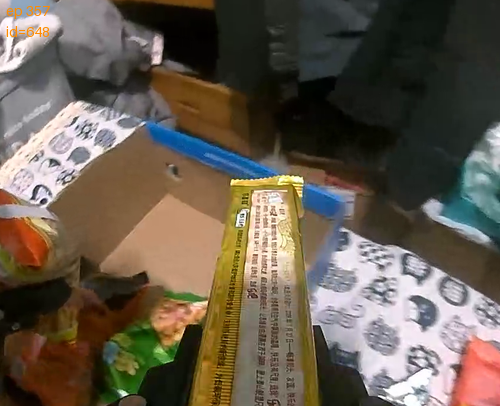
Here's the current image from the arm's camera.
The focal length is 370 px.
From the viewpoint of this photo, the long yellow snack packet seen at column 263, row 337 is 93 mm away.
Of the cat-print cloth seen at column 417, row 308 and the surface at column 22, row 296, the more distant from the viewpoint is the cat-print cloth seen at column 417, row 308.
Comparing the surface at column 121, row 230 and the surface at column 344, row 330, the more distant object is the surface at column 121, row 230.
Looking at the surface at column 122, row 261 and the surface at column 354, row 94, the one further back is the surface at column 354, row 94.
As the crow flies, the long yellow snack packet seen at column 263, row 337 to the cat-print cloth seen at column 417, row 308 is 296 mm.
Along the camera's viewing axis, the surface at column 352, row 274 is 362 mm out.
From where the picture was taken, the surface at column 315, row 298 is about 353 mm away.
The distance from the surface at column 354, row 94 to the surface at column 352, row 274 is 353 mm.
